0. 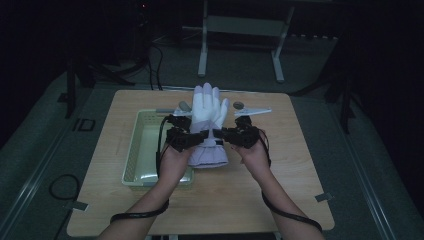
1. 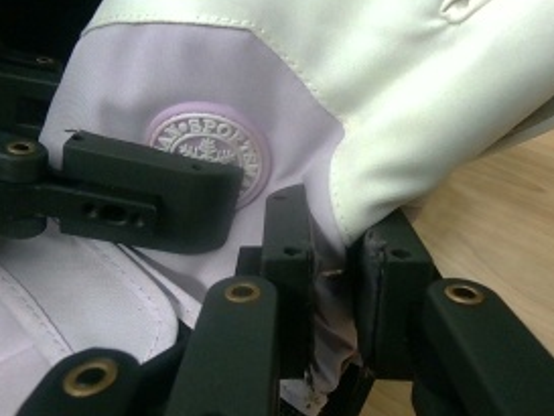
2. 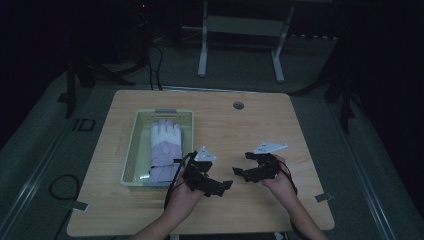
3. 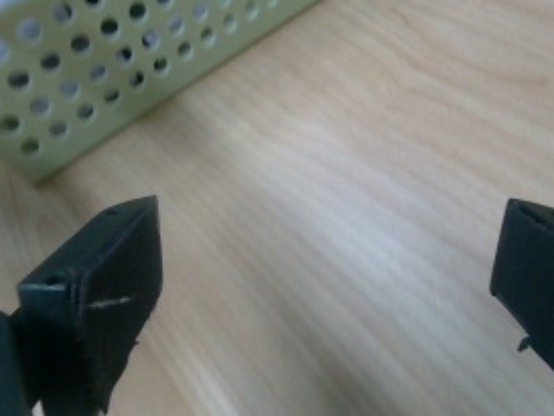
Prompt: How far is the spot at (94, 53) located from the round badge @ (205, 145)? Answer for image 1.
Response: Around 0.028 metres

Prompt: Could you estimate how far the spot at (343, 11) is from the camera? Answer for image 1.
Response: Around 0.076 metres

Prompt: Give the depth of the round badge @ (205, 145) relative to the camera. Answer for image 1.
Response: Around 0.091 metres

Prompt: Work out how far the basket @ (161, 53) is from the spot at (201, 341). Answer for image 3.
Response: Around 0.143 metres

